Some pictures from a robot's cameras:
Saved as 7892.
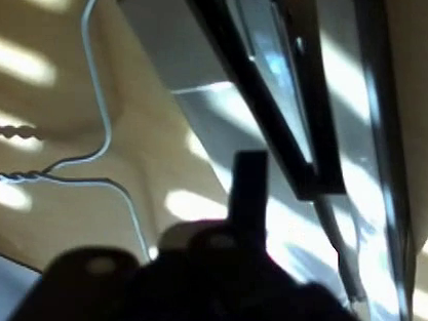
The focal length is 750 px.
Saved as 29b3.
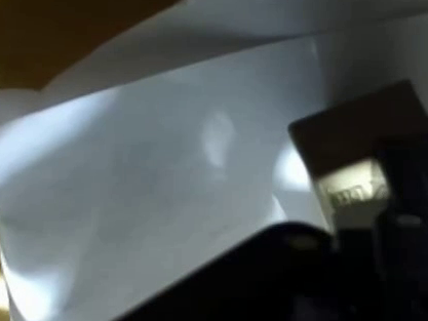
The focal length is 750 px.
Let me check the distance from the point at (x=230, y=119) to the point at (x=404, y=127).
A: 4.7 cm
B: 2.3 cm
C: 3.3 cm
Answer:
A
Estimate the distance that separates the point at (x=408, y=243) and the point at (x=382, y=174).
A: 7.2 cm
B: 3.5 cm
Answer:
B
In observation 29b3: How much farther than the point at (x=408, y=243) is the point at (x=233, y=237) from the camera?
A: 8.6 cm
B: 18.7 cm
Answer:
A
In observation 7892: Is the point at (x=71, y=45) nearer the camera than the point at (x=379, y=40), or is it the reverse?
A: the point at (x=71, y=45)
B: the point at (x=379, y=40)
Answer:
B
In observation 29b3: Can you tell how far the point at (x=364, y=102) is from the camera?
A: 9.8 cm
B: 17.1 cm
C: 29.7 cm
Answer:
B
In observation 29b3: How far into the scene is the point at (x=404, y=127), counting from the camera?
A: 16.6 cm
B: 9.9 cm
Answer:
A
